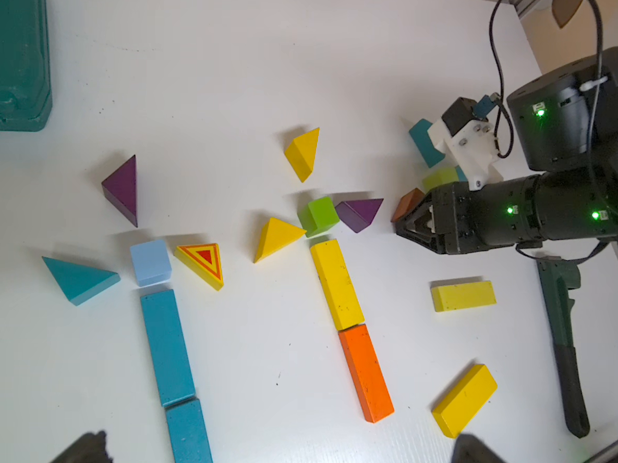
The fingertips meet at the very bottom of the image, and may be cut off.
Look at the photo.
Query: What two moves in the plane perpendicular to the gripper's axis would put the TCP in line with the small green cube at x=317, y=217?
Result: right 0.040 meters; down 0.047 meters
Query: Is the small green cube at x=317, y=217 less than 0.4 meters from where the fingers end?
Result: yes
